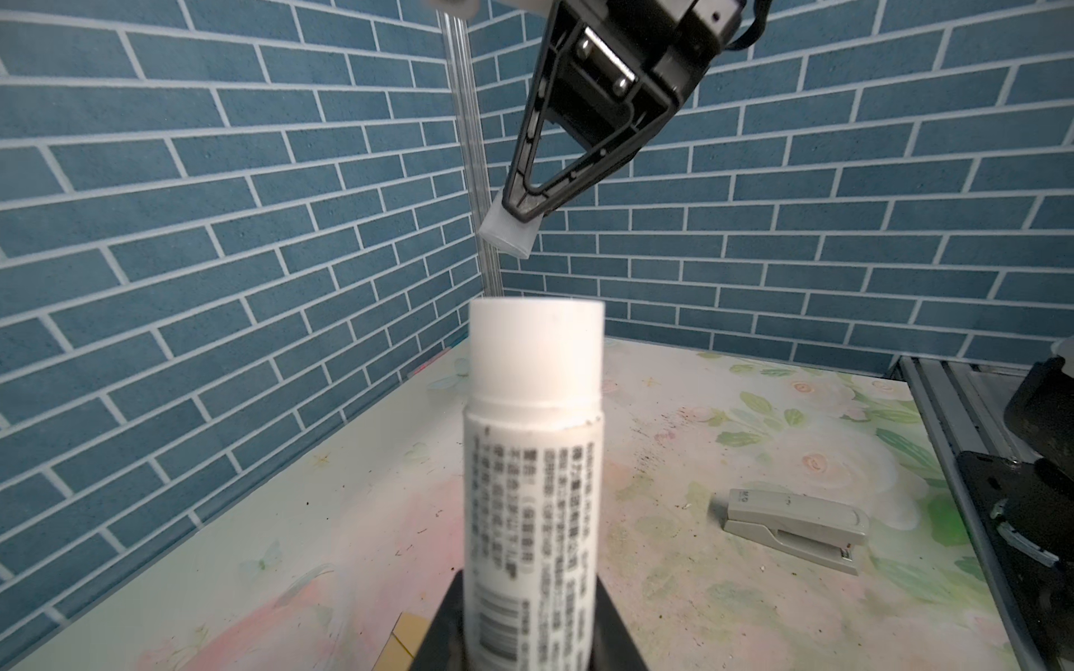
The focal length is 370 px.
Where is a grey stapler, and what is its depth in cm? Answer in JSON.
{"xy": [811, 527], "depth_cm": 32.0}
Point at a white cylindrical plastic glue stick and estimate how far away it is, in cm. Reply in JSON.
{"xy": [535, 415], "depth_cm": 5.7}
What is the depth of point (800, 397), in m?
0.512
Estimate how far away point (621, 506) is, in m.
0.403
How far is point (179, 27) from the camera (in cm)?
38.8
